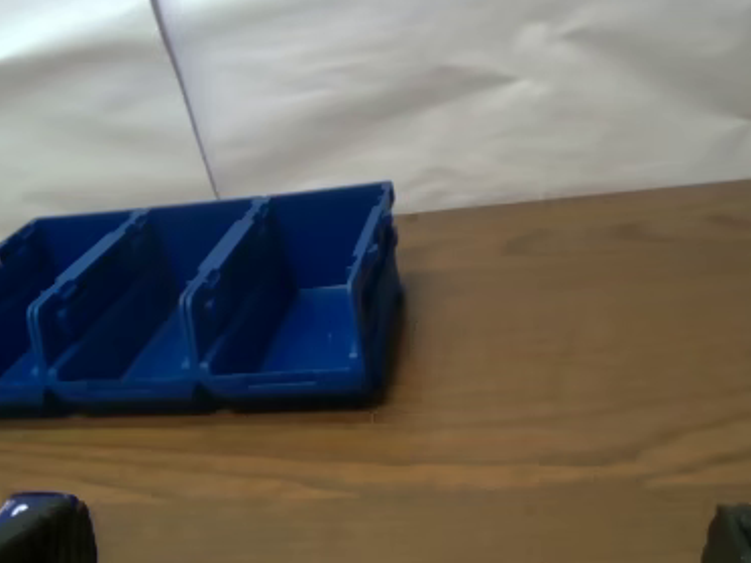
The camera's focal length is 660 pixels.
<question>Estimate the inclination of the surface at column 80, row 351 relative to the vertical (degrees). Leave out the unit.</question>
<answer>7</answer>
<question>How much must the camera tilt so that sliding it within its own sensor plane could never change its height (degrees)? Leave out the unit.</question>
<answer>62</answer>
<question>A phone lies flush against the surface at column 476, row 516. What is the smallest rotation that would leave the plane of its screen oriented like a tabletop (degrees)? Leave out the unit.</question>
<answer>0</answer>
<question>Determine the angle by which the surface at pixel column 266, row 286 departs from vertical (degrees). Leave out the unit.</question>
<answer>1</answer>
